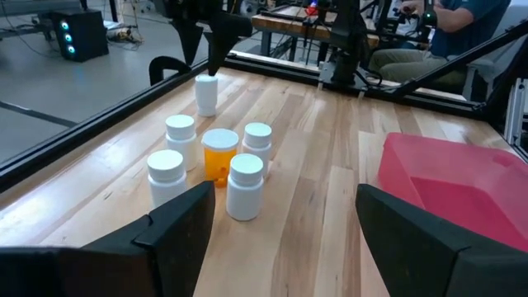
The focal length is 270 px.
1. Suppose the white cap near column 166, row 160 gets bumped leftward in the photo. Does that move it toward the centre?
a: no
b: yes
a
2. Should the operator aim the camera further right or left to frame the white cap near column 166, row 160 in the middle?
a: right
b: left
b
